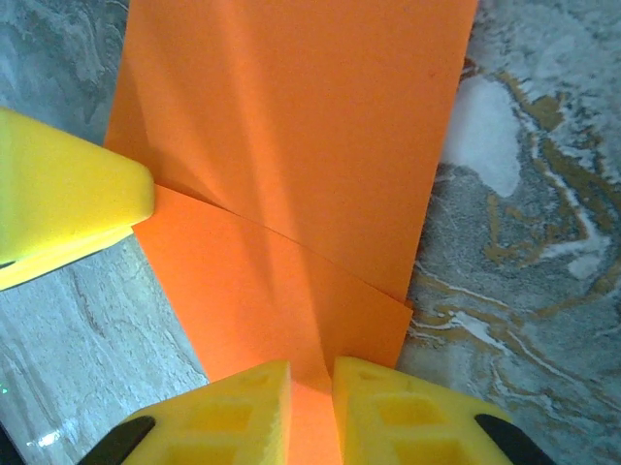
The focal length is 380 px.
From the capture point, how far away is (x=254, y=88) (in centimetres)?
9.1

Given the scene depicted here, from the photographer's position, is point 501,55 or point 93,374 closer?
point 501,55

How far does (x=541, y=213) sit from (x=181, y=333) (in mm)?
113

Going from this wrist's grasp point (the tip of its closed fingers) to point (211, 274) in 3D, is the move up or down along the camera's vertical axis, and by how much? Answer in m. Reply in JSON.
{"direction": "up", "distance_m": 0.023}

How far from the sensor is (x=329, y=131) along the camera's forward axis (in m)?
0.082

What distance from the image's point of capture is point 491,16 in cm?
6.4

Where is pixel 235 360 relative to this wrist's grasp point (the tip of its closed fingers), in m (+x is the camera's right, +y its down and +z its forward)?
(-0.024, 0.003, 0.019)

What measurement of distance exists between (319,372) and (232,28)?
0.088 m

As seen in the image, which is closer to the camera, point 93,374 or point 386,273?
point 386,273

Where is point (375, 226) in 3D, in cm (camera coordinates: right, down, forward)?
(1.4, -0.1, 8.1)

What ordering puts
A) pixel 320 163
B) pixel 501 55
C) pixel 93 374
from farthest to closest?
1. pixel 93 374
2. pixel 320 163
3. pixel 501 55

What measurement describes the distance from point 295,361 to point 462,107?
0.072m

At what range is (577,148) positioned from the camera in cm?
6.0

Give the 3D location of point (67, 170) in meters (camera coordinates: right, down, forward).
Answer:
(-0.057, -0.014, 0.088)

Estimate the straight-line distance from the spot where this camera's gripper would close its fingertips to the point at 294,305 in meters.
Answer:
0.018

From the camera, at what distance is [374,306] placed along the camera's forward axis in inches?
3.30

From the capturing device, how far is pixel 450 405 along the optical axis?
6.7cm

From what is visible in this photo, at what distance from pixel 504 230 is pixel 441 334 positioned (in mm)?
25

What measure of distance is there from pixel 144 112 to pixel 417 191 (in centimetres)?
8.6

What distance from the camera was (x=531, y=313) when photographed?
0.068m

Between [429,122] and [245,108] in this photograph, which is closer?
[429,122]

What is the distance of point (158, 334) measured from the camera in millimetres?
138

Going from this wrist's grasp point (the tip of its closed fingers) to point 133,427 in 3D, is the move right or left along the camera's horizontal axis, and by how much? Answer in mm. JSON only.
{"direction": "left", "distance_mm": 30}

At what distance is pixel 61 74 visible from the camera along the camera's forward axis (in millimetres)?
145

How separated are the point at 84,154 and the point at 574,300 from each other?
10.8 cm

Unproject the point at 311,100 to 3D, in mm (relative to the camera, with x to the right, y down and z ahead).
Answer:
(0, -29, 83)

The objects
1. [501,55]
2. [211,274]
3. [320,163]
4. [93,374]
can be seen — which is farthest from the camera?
[93,374]
